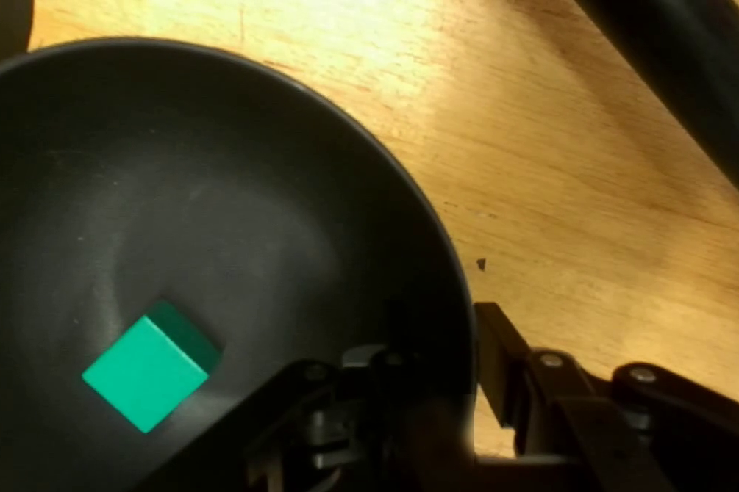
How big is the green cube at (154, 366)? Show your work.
True size ~ 3.8 cm
Edges: (114, 407), (194, 326)
Size in the image = sqrt((194 - 114)**2 + (407 - 326)**2) = 114 px
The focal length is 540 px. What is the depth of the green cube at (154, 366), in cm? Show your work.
Distance from the camera = focal length * true size / size in the image = 540 * 3.8 / 114 = 18.0 cm
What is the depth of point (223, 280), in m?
0.197
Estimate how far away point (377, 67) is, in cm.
18.8
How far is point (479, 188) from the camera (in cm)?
19.5
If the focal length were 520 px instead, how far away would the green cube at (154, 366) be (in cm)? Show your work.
Distance from the camera = focal length * true size / size in the image = 520 * 3.8 / 114 = 17.3 cm
